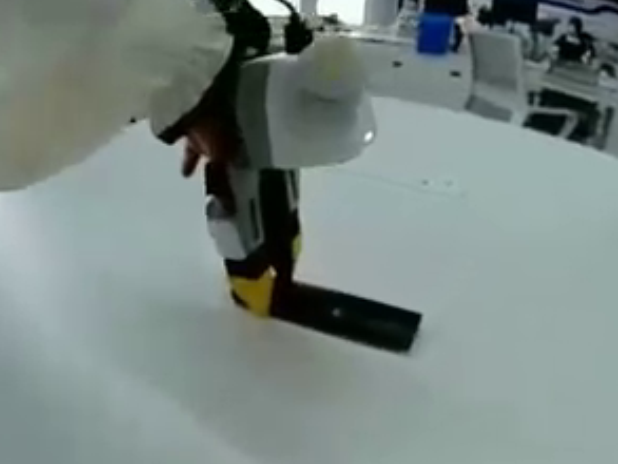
- Roughly how much farther back than the point at 361,359 is the point at 490,43, in centimeters?
- 151.0 cm.
- How far off is the point at 498,283 from whoever took this picture, in centimeters?
- 38.0 cm.
- Pick the nearer of the point at 268,197 and the point at 174,209.
- The point at 268,197.
